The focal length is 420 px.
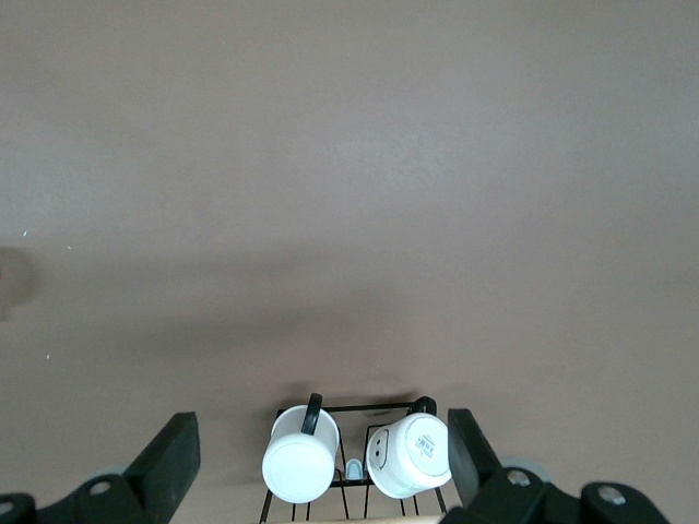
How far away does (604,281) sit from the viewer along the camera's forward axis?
0.621m

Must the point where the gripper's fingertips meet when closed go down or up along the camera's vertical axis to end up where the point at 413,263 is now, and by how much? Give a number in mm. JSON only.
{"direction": "up", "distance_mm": 60}

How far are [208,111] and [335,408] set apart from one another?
0.465 meters

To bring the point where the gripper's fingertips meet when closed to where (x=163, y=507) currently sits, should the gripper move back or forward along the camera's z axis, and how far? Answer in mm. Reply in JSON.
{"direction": "back", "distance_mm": 43}

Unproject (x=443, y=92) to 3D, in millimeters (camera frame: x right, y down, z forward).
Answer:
(125, -234, 575)

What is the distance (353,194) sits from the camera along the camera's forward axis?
0.595 m

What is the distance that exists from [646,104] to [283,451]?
665 millimetres

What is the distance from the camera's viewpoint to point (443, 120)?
22.86 inches

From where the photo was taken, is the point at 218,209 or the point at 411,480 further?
the point at 218,209

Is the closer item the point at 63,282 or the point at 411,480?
the point at 411,480

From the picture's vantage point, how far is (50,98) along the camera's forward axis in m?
0.566

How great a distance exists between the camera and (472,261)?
0.613m

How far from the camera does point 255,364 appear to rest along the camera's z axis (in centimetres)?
63.0

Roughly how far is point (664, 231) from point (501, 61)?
0.343 metres

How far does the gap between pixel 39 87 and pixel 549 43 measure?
69.0cm

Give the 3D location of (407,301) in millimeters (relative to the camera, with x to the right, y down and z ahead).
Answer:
(81, 56, 621)

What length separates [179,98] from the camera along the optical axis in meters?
0.569

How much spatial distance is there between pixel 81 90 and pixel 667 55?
0.797 meters

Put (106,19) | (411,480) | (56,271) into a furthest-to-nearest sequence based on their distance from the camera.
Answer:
(56,271) → (106,19) → (411,480)

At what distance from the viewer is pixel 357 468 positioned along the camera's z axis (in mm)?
517

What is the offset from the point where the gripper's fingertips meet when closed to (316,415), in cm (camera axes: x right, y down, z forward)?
(-3.4, 12.8, 35.9)

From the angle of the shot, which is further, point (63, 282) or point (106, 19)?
point (63, 282)

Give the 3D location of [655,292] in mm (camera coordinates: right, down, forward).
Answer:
(453, 42, 625)

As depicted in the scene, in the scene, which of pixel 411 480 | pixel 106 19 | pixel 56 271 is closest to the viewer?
pixel 411 480

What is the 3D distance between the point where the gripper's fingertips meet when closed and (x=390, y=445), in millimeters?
400

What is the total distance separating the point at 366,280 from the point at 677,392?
20.37 inches

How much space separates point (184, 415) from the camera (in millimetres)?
143
